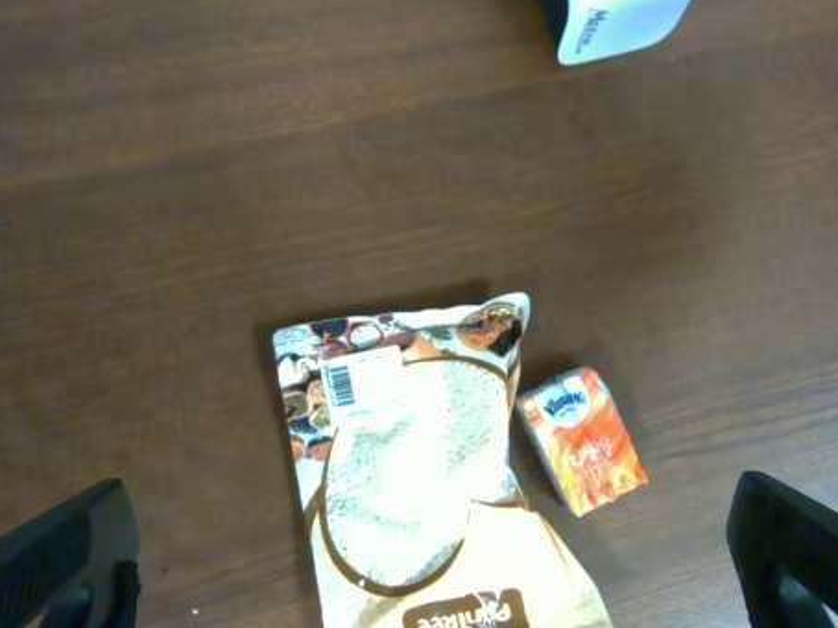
**I'm teleoperating. How do I nudge the gripper in its own frame to get to the snack bag @ 438,555 (mm)? Roughly is fine.**
0 right, 210 down, 171 forward

**how far till the fingertips are even with the barcode label @ 364,375
In mm, please. Roughly is fine. Just the number.**
230

**Project the fingertip-to-orange-and-white packet vector onto the approach axis: how long is it (mm)? Roughly is fine. Just the number.**
215

